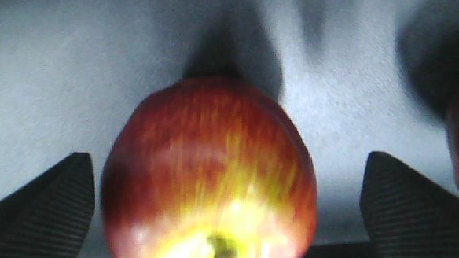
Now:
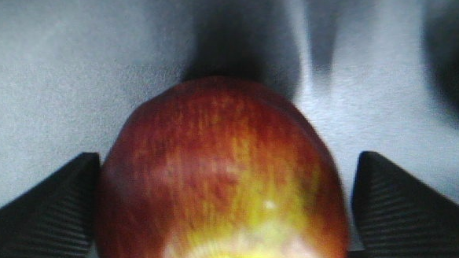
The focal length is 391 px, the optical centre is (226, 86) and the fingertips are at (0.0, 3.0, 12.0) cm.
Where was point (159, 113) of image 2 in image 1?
[167, 104]
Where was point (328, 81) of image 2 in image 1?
[315, 81]
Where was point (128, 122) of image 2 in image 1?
[139, 108]
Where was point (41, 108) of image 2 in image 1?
[57, 109]
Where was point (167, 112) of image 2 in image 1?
[174, 104]
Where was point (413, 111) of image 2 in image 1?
[391, 108]
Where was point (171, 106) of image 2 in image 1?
[179, 99]
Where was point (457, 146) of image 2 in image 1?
[431, 141]
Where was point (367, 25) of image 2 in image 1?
[347, 31]
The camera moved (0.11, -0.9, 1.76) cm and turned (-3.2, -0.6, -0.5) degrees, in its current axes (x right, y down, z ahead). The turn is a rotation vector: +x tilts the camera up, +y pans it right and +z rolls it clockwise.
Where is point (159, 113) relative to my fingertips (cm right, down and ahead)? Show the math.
In image 1: (167, 104)
Lens distortion: small
With the camera's turn undone = (167, 104) rotated by (3.2, 0.6, 0.5) degrees = (171, 82)
Parallax in y = 82 - 113 = -31 px
Pixels from centre = 82 - 86 = -4 px
Depth = (focal length × move down - pixels from centre × move ahead) / parallax = (391 × (-0.9) - (-4) × 1.76) / (-31) = (-351.9 - (-7.04)) / (-31) = -344.86 / (-31) = 11.1 cm
Right of the camera = (x - centre x) × depth / focal length = (159 - 226) × 11.1 / 391 = -1.9 cm
Down from the camera = (y - centre y) × depth / focal length = (113 - 86) × 11.1 / 391 = 0.8 cm
From the fingertips = (right, down, depth) - fingertips = (-1.9, 0.8, 11.1) - (0.0, 3.0, 12.0) = (-1.9, -2.2, -0.9) cm
Is that point where the fingertips would close? no
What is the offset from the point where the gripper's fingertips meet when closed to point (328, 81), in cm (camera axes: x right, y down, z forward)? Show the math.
In image 1: (315, 81)
Lens distortion: small
With the camera's turn undone = (315, 81) rotated by (3.2, 0.6, 0.5) degrees = (320, 60)
Parallax in y = 60 - 81 = -21 px
Pixels from centre = 60 - 86 = -26 px
Depth = (focal length × move down - pixels from centre × move ahead) / parallax = (391 × (-0.9) - (-26) × 1.76) / (-21) = (-351.9 - (-45.76)) / (-21) = -306.14 / (-21) = 14.6 cm
Right of the camera = (x - centre x) × depth / focal length = (328 - 226) × 14.6 / 391 = 3.8 cm
Down from the camera = (y - centre y) × depth / focal length = (81 - 86) × 14.6 / 391 = -0.2 cm
From the fingertips = (right, down, depth) - fingertips = (3.8, -0.2, 14.6) - (0.0, 3.0, 12.0) = (3.8, -3.2, 2.6) cm
Is that point where the fingertips would close? no
